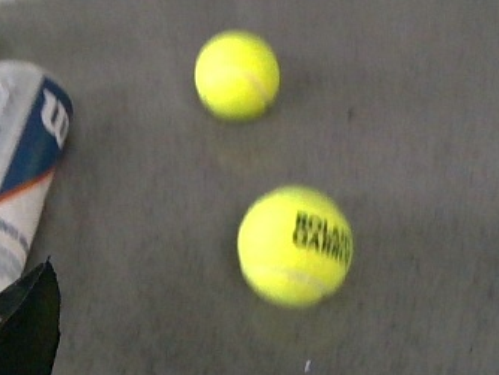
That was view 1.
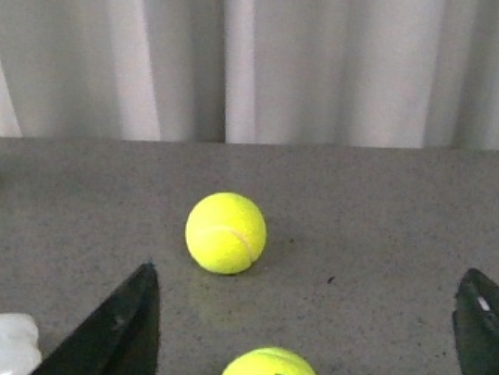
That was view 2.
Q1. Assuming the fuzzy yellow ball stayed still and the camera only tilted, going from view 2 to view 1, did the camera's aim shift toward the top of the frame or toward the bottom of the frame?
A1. toward the bottom of the frame

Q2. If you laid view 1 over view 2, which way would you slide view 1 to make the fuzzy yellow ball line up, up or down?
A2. down

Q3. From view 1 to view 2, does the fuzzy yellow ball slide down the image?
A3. yes

